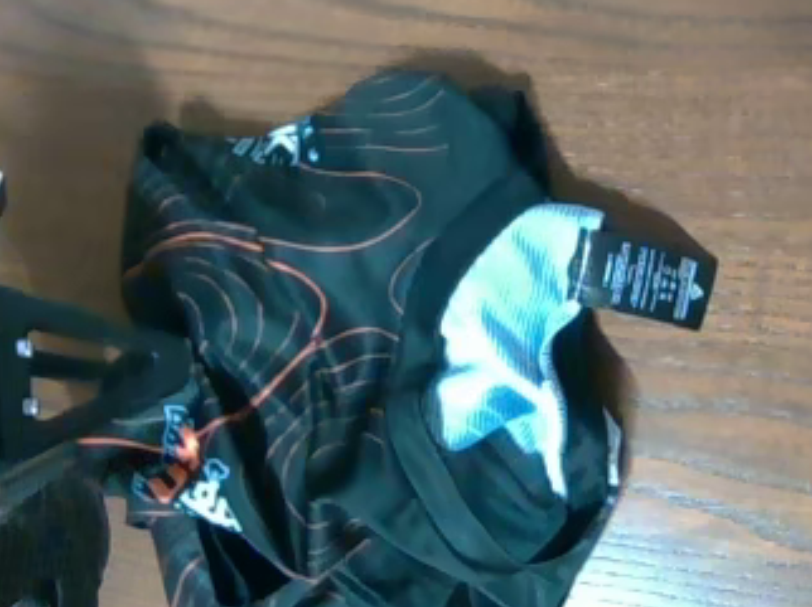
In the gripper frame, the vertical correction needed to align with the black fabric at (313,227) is 7.3 cm down.
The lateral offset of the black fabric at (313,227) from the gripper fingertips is 7.9 cm to the left.
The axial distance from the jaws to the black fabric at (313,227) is 23.7 cm.
